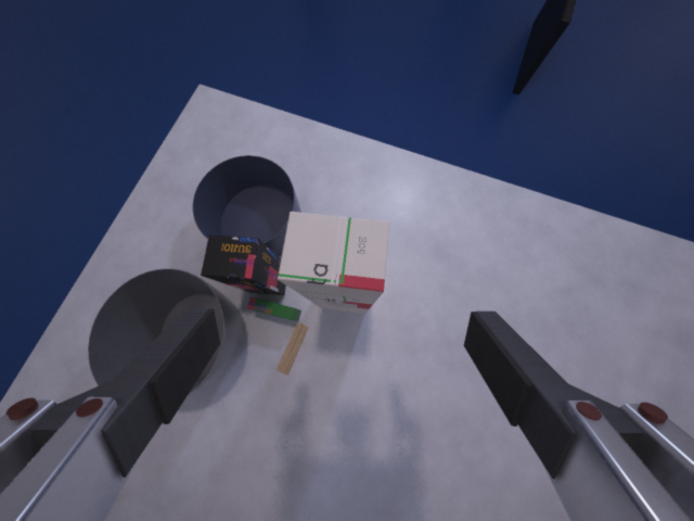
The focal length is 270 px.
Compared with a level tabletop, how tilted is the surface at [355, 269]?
0 degrees
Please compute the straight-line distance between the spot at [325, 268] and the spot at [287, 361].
27.8cm
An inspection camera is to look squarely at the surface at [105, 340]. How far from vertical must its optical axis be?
82 degrees
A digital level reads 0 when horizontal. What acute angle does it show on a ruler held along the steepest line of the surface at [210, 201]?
87 degrees
